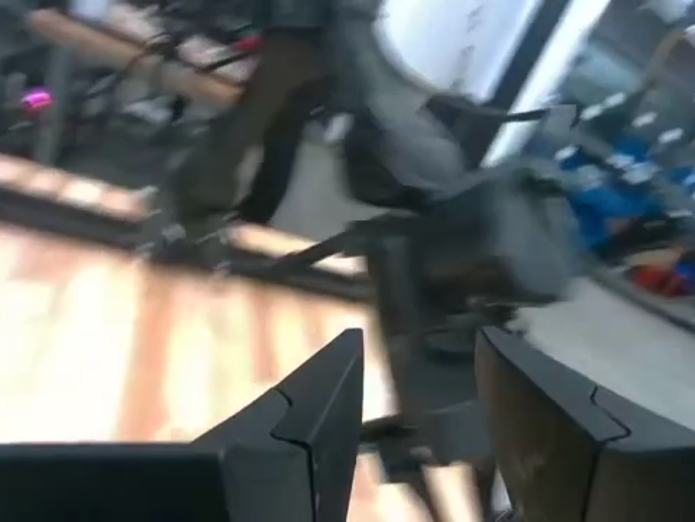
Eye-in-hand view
Does the gap between the lens and the point at (617, 192) exceed 1.9 m? Answer in JSON. Answer: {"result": true}
ok so the point at (129, 139) and the point at (671, 483), which one is further away from the camera in this shot
Answer in JSON. Answer: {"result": "point at (129, 139)"}
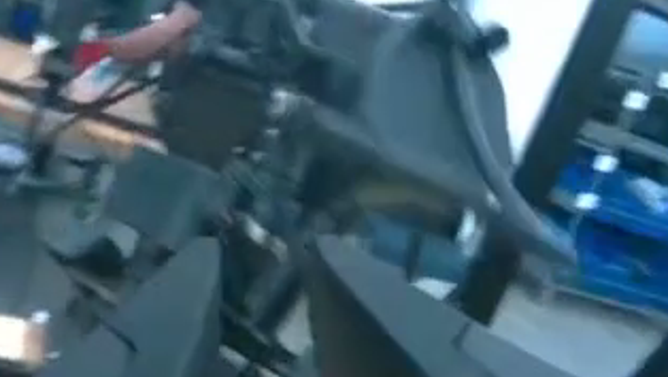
Does the gap between the lens and the point at (577, 84) exceed 1.6 m? Answer in JSON. Answer: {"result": false}
ok so the point at (347, 282) and the point at (315, 188), which one is further away from the camera in this shot
Answer in JSON. Answer: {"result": "point at (315, 188)"}
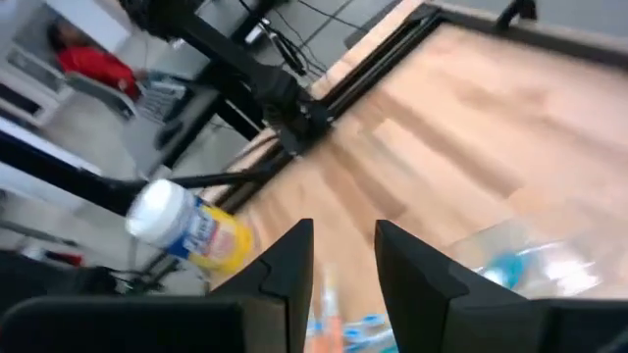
Does the gap between the lens and the point at (108, 35) exceed 2 m? Answer in JSON. Answer: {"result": true}
ok so the point at (513, 284) and the point at (356, 98), which one is further away from the camera in this shot
Answer in JSON. Answer: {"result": "point at (356, 98)"}
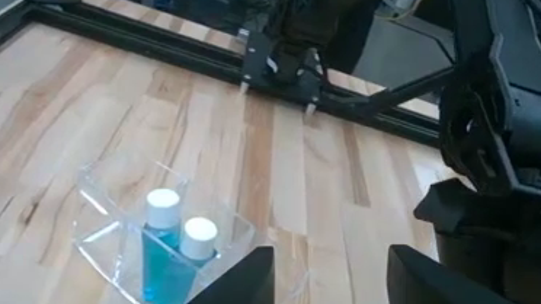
Does the gap between the lens and the point at (266, 173) exceed 1 m? Answer in JSON. Answer: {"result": false}
ok so the point at (121, 64) and the point at (215, 211), which one is further away from the camera in this shot
Answer in JSON. Answer: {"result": "point at (121, 64)"}
